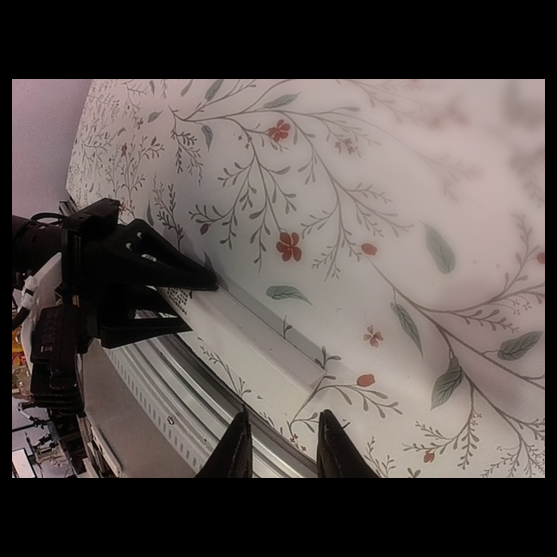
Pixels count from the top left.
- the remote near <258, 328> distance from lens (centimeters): 16.9
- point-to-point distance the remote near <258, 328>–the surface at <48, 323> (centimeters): 11.7
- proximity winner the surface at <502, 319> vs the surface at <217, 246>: surface at <502, 319>
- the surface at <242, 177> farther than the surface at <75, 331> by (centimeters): 7.4
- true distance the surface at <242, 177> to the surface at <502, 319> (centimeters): 17.3
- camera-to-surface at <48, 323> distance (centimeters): 10.3
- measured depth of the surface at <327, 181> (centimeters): 14.7
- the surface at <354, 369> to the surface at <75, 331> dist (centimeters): 14.4
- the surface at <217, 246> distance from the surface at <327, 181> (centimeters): 9.4
